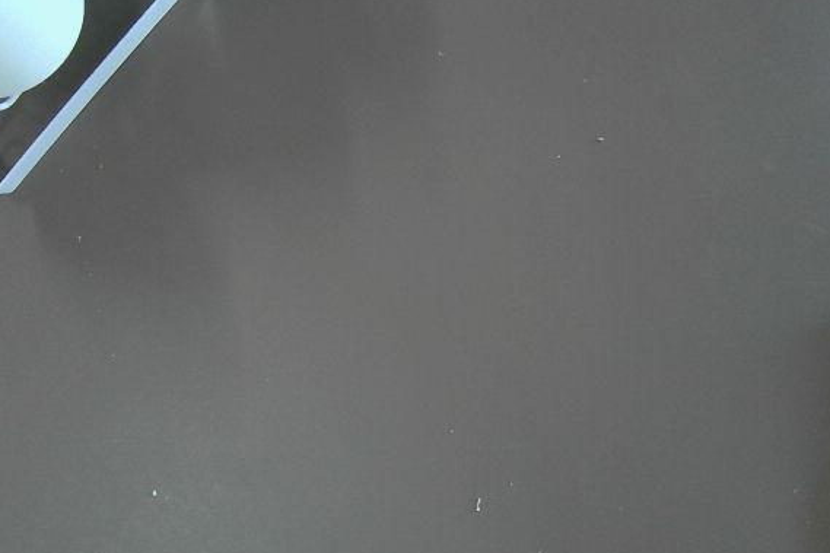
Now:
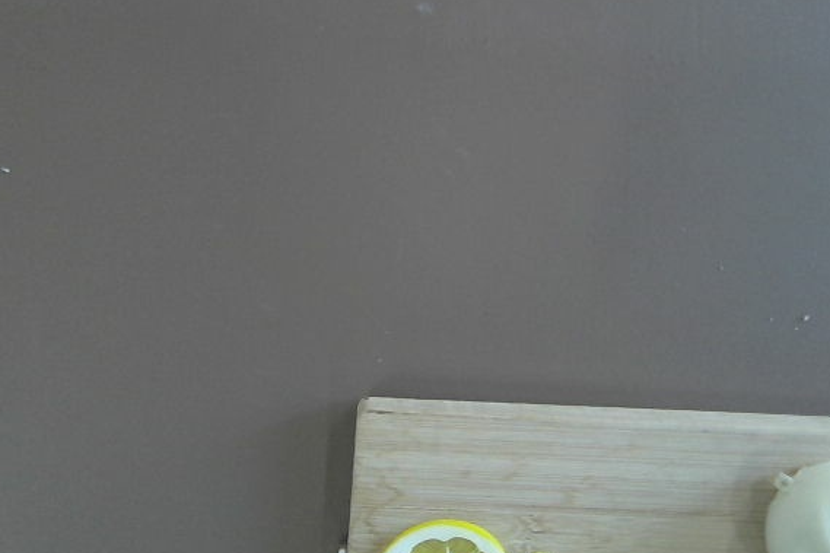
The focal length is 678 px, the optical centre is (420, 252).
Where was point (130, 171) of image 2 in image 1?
[728, 101]
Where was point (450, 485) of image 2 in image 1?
out of view
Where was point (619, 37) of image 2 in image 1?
out of view
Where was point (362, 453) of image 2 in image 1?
out of view
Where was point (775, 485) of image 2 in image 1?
out of view
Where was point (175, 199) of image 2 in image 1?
[765, 120]
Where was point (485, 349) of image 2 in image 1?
out of view
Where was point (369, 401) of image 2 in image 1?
out of view
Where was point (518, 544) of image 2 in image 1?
out of view
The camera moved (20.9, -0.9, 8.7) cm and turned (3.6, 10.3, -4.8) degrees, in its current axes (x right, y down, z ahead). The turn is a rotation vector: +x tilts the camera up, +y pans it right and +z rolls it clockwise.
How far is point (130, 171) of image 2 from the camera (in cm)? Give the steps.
Same point in image 1: (728, 101)
Lens distortion: small
Corrected for the turn = (728, 101) rotated by (-3.6, -10.3, 4.8) degrees = (597, 173)
Shift in x = 597 - 130 = 467 px
Pixels from centre = 597 - 420 = 177 px
Depth = (focal length * move right - pixels from centre * move ahead) / shift = (678 * 20.9 - 177 * 8.7) / 467 = (14170.2 - 1539.9) / 467 = 12630.3 / 467 = 27.0 cm
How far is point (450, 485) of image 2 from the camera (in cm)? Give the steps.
Same point in image 1: out of view, so can't triangulate
Depth: about 27.3 cm
